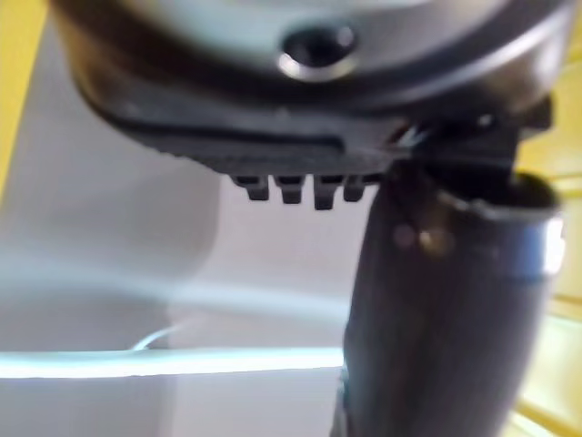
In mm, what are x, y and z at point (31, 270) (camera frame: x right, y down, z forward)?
(-209, 28, 209)

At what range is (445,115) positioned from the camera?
0.159ft

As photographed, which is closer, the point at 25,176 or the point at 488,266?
the point at 488,266

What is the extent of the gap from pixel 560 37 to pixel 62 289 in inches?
11.75

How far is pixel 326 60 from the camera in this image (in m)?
0.045

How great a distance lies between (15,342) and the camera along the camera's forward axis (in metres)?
0.209

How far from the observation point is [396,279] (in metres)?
0.057

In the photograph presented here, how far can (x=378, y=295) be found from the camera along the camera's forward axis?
6.1 centimetres

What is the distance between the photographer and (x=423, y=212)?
0.168 feet

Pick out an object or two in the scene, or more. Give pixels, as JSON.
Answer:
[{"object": "yellow shelf", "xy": [564, 182]}, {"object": "grey wall", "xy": [118, 238]}, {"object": "bright strip", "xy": [182, 364]}]

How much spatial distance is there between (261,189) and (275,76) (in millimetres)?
68

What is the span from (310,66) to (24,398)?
1.046ft

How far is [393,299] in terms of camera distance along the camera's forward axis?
5.7 cm

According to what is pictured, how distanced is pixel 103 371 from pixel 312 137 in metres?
0.277

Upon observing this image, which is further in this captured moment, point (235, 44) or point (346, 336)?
point (346, 336)

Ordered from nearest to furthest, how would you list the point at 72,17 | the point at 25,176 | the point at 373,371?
1. the point at 72,17
2. the point at 373,371
3. the point at 25,176

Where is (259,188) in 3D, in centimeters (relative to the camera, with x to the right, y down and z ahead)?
(-1.8, -1.8, 10.9)

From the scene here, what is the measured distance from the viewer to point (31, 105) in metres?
0.204
